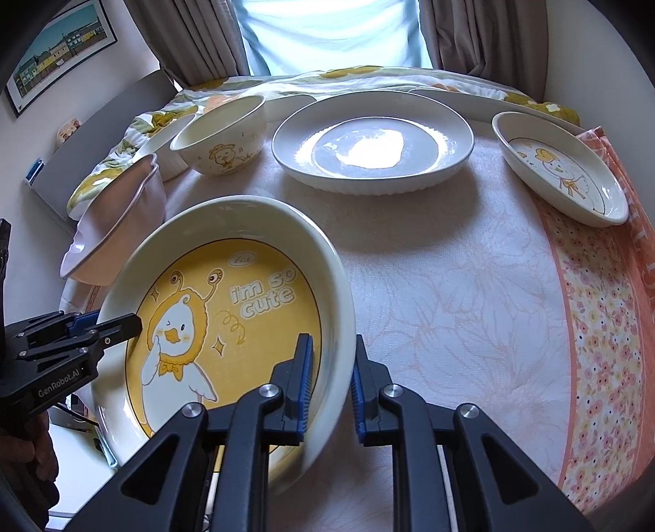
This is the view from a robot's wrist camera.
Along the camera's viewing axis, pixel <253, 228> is 162 millimetres out.
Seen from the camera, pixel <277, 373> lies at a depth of 91 millimetres.
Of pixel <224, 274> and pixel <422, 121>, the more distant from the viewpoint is pixel <422, 121>.
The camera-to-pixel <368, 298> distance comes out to 138 millimetres.
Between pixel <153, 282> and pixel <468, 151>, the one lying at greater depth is pixel <153, 282>.
